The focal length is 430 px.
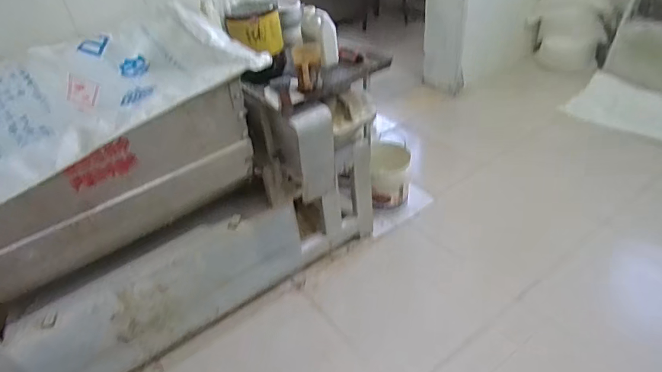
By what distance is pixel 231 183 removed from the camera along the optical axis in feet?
4.635

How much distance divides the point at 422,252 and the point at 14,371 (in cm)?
151.4

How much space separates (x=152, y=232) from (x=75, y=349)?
0.422m

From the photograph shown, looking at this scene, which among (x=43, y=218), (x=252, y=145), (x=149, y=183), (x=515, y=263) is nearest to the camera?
(x=43, y=218)

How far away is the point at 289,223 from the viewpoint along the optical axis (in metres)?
1.643

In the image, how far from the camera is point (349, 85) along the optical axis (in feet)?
4.816

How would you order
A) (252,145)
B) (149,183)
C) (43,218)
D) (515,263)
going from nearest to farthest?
(43,218)
(149,183)
(252,145)
(515,263)

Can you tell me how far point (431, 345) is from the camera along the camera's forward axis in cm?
157.1

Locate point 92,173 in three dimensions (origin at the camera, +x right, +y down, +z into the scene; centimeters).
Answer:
(-61.3, -3.1, 106.2)

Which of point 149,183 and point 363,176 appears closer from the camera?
point 149,183

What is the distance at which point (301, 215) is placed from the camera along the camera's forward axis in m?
1.933

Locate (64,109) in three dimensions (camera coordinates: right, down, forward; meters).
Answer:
(-0.703, -0.202, 1.088)

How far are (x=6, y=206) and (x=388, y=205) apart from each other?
1501 millimetres

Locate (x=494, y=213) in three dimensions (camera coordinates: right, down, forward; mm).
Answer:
(727, 123, 1987)

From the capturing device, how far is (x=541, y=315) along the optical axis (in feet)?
5.517

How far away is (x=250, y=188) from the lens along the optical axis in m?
1.472

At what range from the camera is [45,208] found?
1022 mm

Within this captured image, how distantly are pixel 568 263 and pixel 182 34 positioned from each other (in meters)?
1.634

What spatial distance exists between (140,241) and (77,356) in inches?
15.91

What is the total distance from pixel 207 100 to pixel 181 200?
35.0cm

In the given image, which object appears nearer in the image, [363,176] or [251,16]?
[251,16]

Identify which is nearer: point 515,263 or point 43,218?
point 43,218

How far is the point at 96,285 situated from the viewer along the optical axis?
1.285 metres
